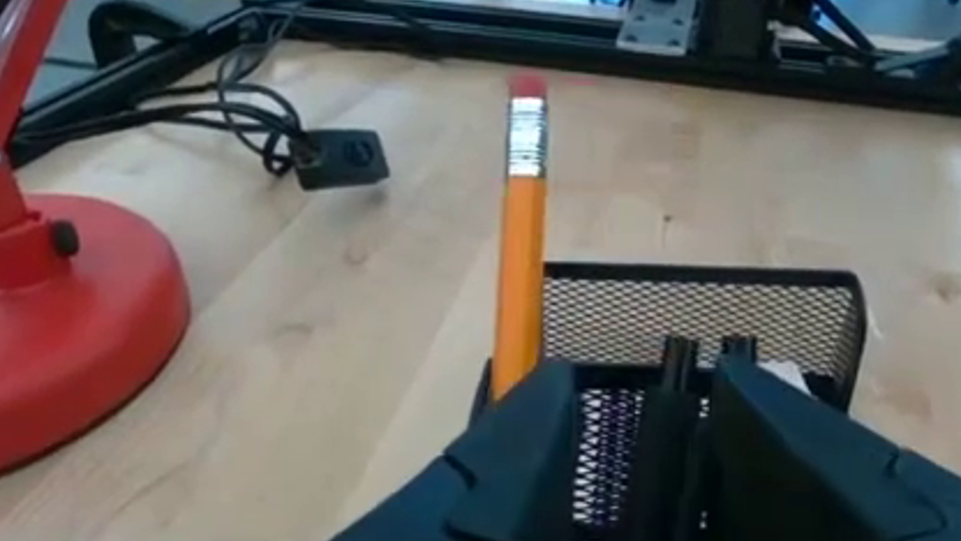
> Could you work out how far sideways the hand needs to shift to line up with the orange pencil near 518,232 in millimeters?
Something like 20 millimeters left.
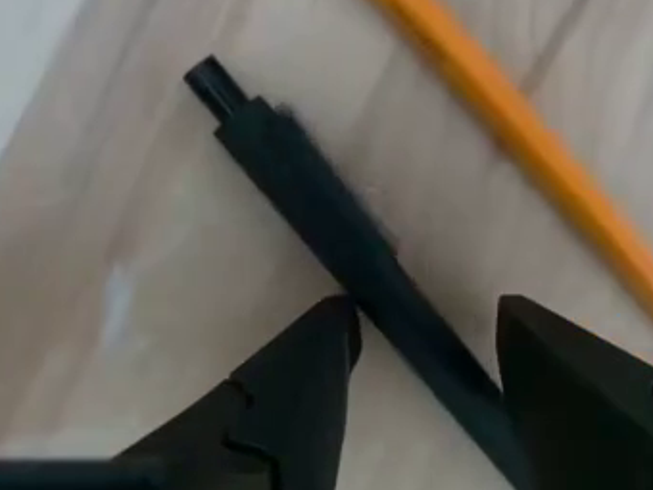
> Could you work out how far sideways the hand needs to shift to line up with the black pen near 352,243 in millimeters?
Something like 11 millimeters left.
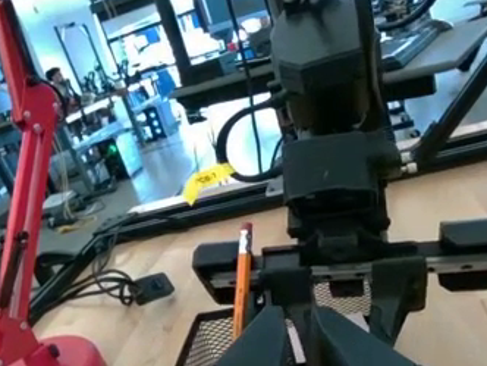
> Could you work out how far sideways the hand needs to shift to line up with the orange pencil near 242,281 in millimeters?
Something like 14 millimeters left.
